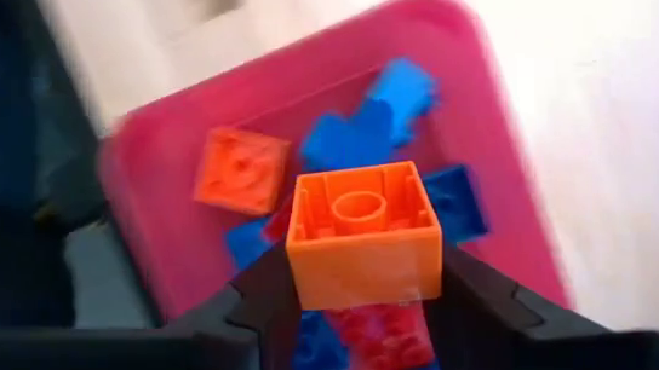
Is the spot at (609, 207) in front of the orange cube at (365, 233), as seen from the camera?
No

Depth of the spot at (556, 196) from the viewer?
Roughly 18.0 cm

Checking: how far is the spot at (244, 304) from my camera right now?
Roughly 6.6 cm

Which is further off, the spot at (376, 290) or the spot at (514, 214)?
The spot at (514, 214)

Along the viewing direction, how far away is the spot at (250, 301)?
Roughly 6.8 cm

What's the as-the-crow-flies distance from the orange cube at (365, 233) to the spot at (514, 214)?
Roughly 12.9 cm

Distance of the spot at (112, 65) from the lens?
Roughly 18.9 cm

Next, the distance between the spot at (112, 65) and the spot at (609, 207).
Roughly 24.4 cm

